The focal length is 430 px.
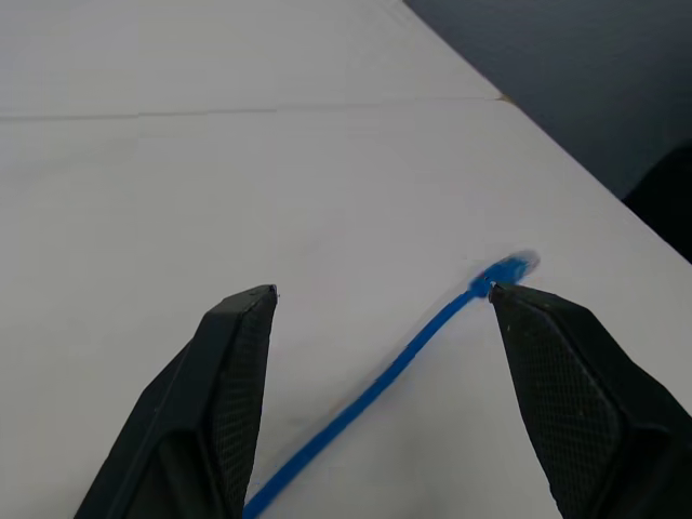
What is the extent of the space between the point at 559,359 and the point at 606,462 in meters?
0.016

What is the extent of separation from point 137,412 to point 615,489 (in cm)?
7.0

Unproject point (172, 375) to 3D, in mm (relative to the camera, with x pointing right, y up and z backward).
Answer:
(-27, -18, -67)

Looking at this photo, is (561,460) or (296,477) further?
(296,477)

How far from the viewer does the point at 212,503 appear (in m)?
0.065

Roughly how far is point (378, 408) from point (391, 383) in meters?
0.012

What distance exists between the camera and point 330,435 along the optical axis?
0.147 m

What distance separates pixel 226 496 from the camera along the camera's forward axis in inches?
2.62

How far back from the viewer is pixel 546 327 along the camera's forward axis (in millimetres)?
76

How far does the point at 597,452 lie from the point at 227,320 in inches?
2.44

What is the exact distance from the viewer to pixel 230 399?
6.8 centimetres

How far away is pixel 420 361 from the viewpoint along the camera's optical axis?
174mm

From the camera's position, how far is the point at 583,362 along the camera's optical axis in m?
0.066

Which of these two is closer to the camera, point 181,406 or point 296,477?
point 181,406

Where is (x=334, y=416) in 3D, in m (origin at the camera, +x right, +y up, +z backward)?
(-0.002, -0.056, -0.152)

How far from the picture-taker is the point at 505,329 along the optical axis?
95 millimetres

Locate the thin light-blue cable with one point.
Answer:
(401, 361)
